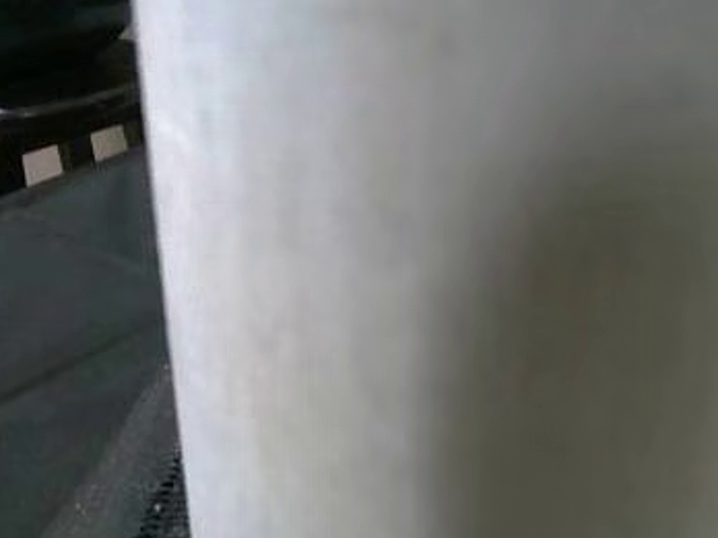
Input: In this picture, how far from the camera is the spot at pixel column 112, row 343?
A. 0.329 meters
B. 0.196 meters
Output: A.
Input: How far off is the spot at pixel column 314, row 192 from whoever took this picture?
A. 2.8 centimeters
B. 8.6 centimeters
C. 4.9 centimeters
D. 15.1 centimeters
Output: C.
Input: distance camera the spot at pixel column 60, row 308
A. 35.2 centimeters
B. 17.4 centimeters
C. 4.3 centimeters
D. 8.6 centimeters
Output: A.
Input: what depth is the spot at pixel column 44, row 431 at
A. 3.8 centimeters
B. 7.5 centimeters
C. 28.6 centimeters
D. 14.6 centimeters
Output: C.
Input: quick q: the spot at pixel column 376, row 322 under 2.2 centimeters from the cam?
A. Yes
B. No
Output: B.
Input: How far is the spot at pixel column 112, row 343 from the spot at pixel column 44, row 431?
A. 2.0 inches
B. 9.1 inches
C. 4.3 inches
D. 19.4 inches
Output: A.
